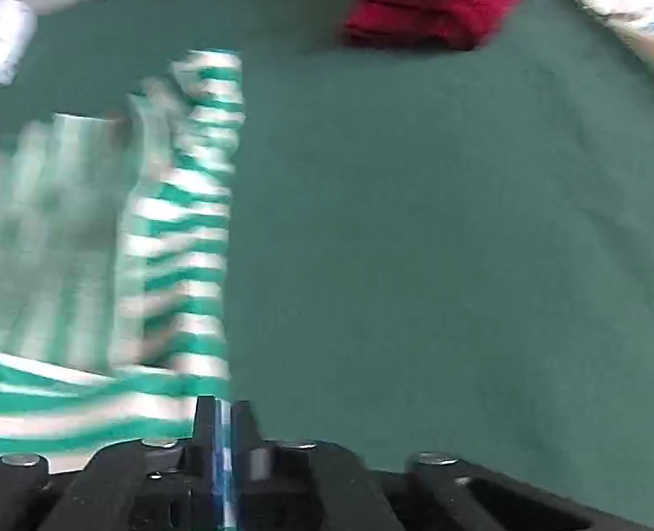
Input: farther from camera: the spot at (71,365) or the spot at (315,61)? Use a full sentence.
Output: Depth comparison of the spot at (71,365) and the spot at (315,61): the farther is the spot at (315,61).
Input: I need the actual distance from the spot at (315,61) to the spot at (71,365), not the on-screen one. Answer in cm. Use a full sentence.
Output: Between the spot at (315,61) and the spot at (71,365), the distance is 28.3cm.
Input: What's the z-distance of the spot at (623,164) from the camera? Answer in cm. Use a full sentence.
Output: Looking through the camera, the spot at (623,164) is about 29.2cm away.
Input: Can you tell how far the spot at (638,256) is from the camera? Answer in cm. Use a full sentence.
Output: The distance between the lens and the spot at (638,256) is 24.9cm.
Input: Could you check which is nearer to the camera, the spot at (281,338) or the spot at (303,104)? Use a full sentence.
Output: Depth-wise, of the spot at (281,338) and the spot at (303,104), the nearer is the spot at (281,338).
